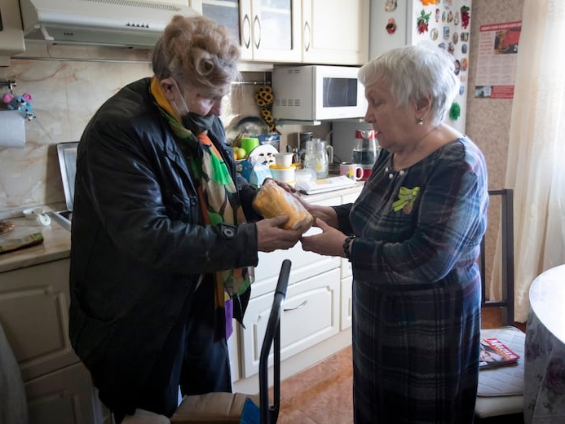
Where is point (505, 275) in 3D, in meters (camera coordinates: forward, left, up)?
(1.61, -0.81, -0.23)

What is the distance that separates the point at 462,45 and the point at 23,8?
7.57 feet

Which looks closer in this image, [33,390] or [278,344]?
[278,344]

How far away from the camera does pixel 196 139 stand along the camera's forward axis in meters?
1.16

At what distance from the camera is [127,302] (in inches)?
44.0

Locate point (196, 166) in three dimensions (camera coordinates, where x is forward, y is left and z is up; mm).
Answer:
(1189, 224, 119)

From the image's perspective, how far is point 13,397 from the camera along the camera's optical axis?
1.42 m

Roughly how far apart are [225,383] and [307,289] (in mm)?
859

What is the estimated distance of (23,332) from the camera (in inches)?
58.2

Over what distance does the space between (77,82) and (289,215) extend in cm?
128

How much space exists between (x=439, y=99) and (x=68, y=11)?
124 cm

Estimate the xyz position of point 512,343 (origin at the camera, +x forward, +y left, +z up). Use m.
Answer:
(1.53, -0.79, -0.46)

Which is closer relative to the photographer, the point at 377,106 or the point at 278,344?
the point at 278,344

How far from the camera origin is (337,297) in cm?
238

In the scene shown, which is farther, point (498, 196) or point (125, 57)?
point (498, 196)

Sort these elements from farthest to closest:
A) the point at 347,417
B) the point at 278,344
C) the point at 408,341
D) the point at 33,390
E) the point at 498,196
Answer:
1. the point at 498,196
2. the point at 347,417
3. the point at 33,390
4. the point at 408,341
5. the point at 278,344

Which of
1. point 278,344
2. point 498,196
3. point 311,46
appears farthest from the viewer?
point 498,196

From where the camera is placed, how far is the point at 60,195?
6.54ft

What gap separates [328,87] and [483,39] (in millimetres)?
1103

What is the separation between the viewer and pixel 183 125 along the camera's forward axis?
3.74 feet

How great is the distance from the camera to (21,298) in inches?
57.1

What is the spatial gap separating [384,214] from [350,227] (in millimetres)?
303

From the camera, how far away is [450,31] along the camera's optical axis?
8.54 feet
